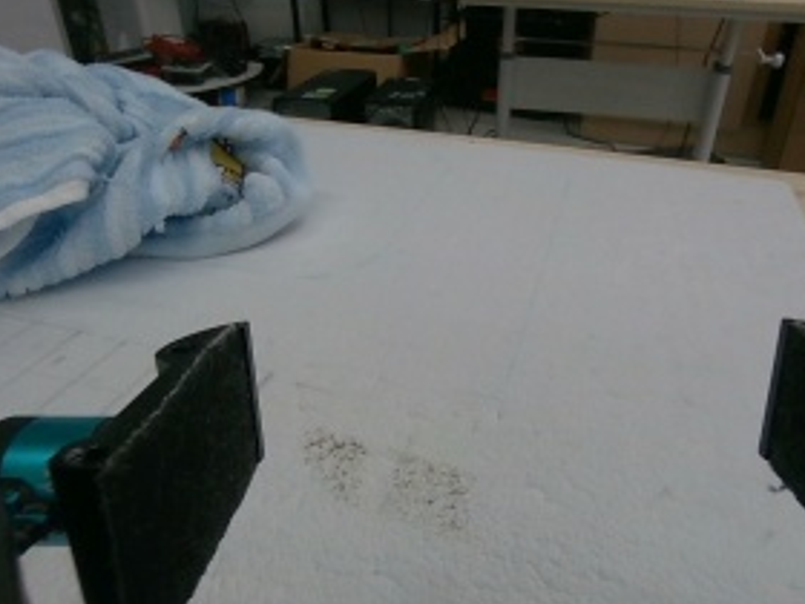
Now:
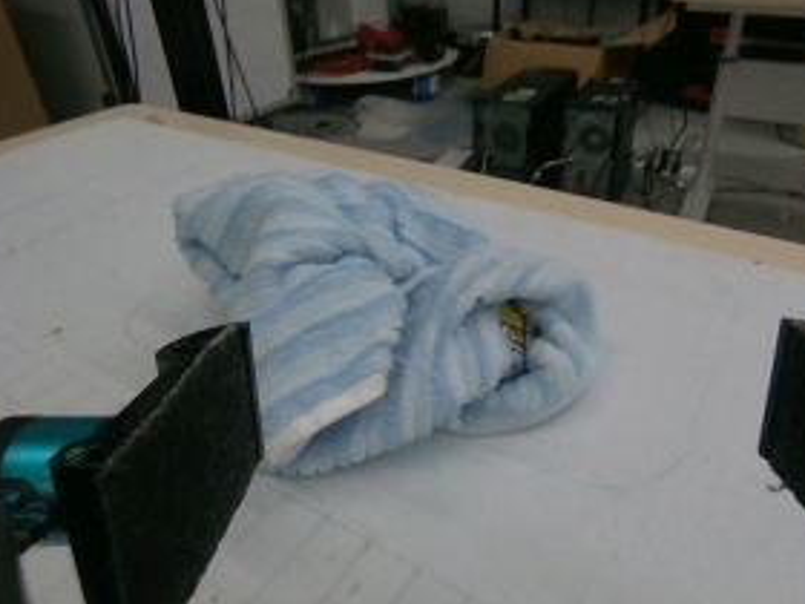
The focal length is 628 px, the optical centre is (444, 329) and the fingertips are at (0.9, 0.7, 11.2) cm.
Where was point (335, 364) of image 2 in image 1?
[29, 173]
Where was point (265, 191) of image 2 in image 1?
out of view
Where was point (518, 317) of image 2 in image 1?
[234, 162]
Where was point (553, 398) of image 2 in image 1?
[262, 214]
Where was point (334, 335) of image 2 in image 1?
[29, 151]
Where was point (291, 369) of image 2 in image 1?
out of view
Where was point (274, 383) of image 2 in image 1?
out of view
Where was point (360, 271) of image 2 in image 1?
[61, 107]
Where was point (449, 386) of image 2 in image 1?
[153, 196]
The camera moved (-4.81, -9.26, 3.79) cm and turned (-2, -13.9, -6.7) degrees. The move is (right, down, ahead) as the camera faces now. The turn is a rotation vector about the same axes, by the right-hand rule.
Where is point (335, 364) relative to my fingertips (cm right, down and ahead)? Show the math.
Same point in image 1: (29, 173)
Lens distortion: small
With the camera's turn undone = (29, 173) rotated by (2, 13.9, 6.7) degrees = (237, 134)
Shift in y = 134 - 364 = -230 px
Pixels from centre = 134 - 329 = -195 px
Depth = (focal length · move down - pixels from centre · move ahead) / shift = (628 · (-9.26) - (-195) · 3.79) / (-230) = (-5815.28 - (-739.05)) / (-230) = -5076.23 / (-230) = 22.1 cm
Right of the camera = (x - centre x) · depth / focal length = (335 - 444) · 22.1 / 628 = -3.8 cm
Down from the camera = (y - centre y) · depth / focal length = (364 - 329) · 22.1 / 628 = 1.2 cm
From the fingertips = (right, down, depth) - fingertips = (-3.8, 1.2, 22.1) - (0.9, 0.7, 11.2) = (-4.7, 0.5, 10.9) cm
Between the fingers? no
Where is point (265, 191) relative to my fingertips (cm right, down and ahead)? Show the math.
Same point in image 1: out of view, so can't triangulate
Estimated depth ≈ 26.0 cm
Right of the camera = (x - centre x) · depth / focal length = (265 - 444) · 26.0 / 628 = -7.4 cm
Down from the camera = (y - centre y) · depth / focal length = (191 - 329) · 26.0 / 628 = -5.7 cm
From the fingertips = (right, down, depth) - fingertips = (-7.4, -5.7, 26.0) - (0.9, 0.7, 11.2) = (-8.3, -6.4, 14.8) cm
Between the fingers? no
